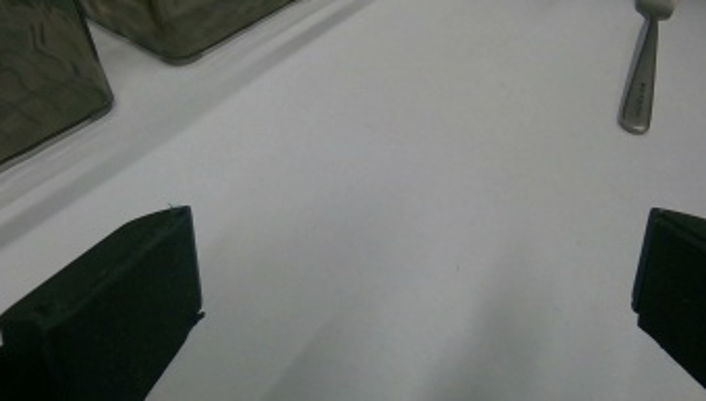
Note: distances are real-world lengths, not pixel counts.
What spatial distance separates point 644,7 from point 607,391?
0.890 feet

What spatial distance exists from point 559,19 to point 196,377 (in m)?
0.273

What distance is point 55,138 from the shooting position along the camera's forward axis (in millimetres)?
178

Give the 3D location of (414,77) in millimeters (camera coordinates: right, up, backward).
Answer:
(30, 61, -220)

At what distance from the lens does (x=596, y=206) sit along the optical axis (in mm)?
174

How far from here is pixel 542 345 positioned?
137 millimetres

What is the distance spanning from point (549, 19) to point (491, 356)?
0.221 metres

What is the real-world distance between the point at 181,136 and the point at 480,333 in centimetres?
13.6

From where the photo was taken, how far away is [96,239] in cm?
15.2

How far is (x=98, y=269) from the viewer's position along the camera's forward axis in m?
0.068

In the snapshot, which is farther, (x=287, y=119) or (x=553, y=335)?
(x=287, y=119)

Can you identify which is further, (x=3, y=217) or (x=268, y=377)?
(x=3, y=217)

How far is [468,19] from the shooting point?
0.855 ft

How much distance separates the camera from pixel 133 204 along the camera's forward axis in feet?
0.529

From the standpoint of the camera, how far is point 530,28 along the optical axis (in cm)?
26.0

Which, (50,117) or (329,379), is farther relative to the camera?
(50,117)

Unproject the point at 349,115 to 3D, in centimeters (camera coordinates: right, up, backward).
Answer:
(-0.1, 3.8, -19.9)

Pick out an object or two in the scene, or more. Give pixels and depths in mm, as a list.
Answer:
- fork [648, 50]: 248 mm
